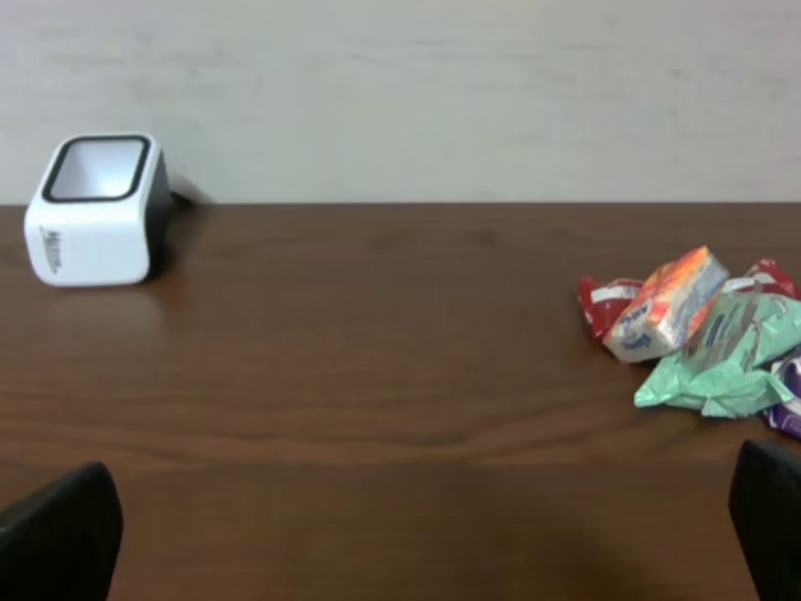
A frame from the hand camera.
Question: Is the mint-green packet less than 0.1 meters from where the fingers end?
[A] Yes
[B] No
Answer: [B] No

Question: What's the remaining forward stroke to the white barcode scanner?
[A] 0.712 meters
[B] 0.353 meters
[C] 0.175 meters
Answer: [B] 0.353 meters

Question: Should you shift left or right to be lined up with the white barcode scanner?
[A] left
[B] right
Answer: [A] left

